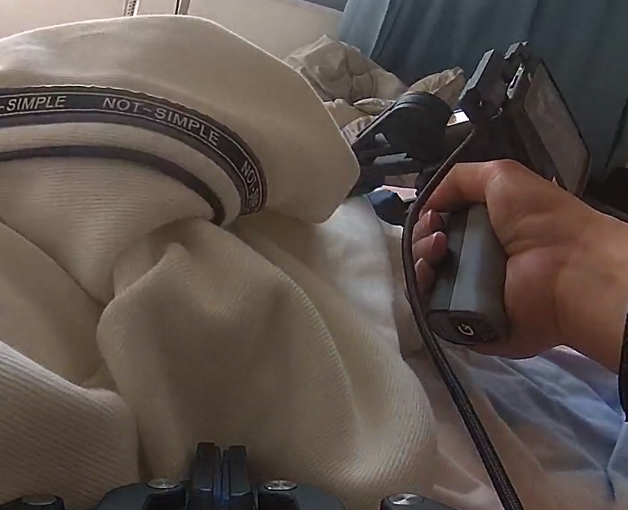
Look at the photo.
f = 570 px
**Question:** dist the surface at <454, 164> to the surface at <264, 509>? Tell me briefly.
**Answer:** My estimate is 26.5 centimeters.

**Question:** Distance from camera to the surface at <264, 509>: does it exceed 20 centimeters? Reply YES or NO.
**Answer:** NO

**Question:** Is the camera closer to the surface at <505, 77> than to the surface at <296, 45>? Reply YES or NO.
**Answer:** YES

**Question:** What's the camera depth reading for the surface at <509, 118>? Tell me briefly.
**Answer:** That's 33.9 centimeters.

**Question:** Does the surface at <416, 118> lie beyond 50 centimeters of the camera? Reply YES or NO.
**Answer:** NO

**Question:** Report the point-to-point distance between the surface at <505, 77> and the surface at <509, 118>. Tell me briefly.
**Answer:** Roughly 3.4 centimeters.

